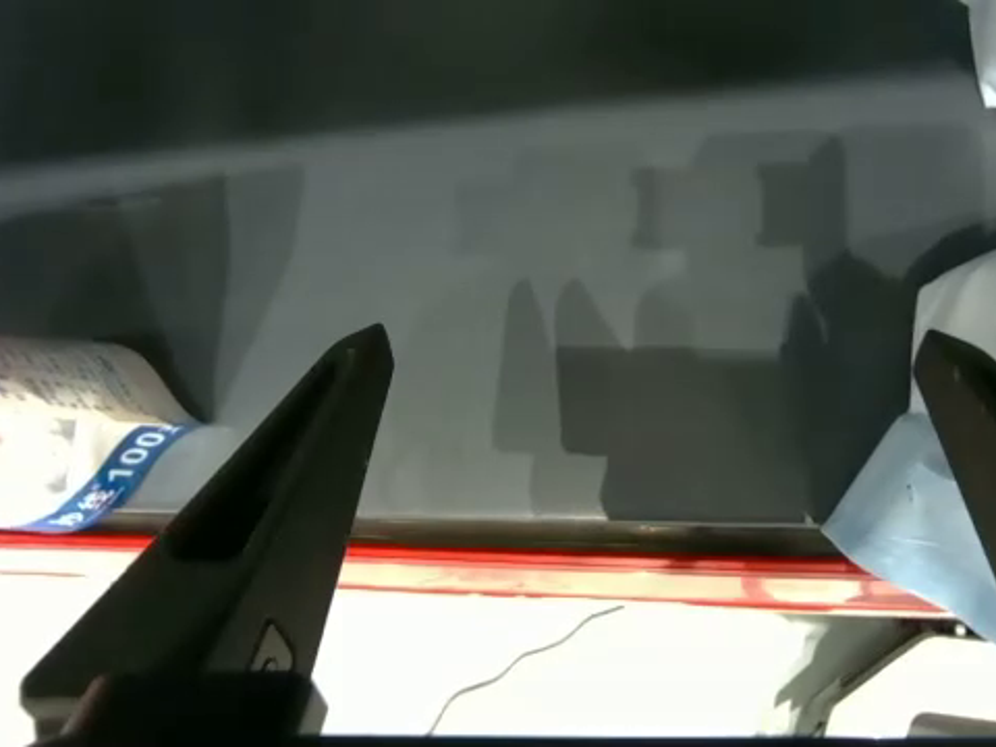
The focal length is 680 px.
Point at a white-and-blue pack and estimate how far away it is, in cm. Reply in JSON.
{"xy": [48, 416], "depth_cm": 18.3}
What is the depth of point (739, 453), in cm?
19.8
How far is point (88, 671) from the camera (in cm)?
6.7
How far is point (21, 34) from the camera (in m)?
0.267
